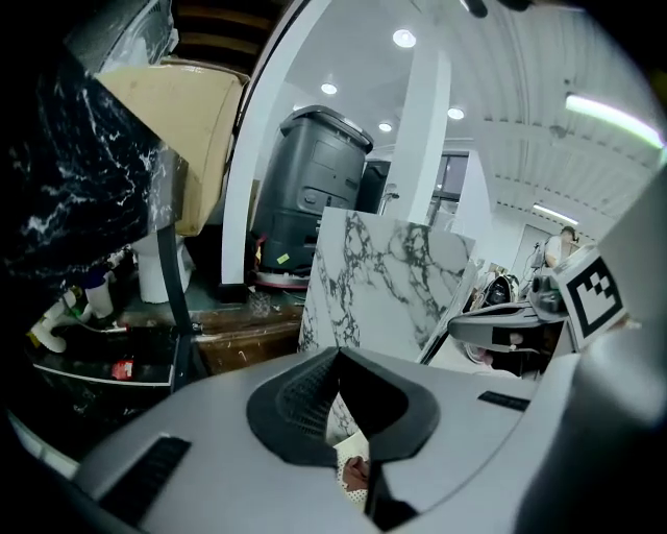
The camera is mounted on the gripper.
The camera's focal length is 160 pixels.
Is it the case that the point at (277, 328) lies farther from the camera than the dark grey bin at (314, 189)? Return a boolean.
False
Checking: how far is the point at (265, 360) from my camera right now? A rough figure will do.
Approximately 0.65 m
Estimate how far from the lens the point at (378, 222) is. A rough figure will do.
Approximately 0.35 m
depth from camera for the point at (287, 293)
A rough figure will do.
Approximately 0.89 m
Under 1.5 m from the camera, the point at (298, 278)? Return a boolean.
True
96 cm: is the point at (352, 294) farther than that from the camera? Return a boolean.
False
